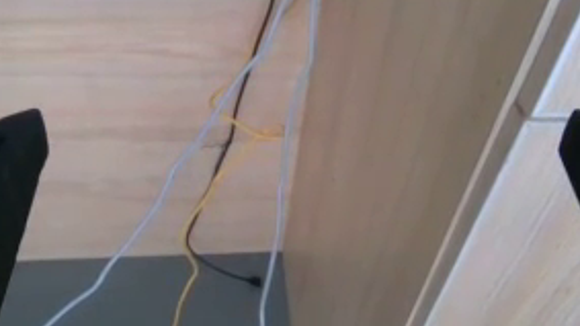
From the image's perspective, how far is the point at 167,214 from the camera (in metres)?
1.130

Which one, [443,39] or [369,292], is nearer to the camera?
[443,39]

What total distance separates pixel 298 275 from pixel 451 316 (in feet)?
1.843

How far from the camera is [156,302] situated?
114.9 centimetres

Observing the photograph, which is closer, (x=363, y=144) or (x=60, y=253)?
(x=363, y=144)

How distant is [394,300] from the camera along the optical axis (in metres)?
0.586

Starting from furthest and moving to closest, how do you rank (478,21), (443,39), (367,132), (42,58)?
(42,58), (367,132), (443,39), (478,21)

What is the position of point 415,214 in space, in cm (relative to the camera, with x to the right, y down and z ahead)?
(9.7, 4.2, 53.6)

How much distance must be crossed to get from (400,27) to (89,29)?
46.6 cm

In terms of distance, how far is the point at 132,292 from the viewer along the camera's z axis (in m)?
1.156

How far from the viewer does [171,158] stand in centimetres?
104.1

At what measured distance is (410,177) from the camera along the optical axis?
541 millimetres

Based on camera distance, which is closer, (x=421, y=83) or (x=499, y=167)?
(x=499, y=167)

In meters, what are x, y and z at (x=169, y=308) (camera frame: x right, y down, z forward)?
(-0.208, 0.251, 1.144)

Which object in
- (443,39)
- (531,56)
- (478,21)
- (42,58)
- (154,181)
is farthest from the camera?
(154,181)

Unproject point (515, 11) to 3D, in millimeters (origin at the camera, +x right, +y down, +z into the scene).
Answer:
(123, -82, 375)

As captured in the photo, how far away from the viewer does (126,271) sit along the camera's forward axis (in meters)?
1.178

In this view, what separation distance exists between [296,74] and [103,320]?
536mm

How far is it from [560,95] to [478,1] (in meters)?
0.078

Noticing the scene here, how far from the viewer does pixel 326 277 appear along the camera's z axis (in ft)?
2.815

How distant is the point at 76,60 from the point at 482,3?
63.1 cm

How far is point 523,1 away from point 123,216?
88.3 cm

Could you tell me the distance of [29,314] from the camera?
1.121 meters
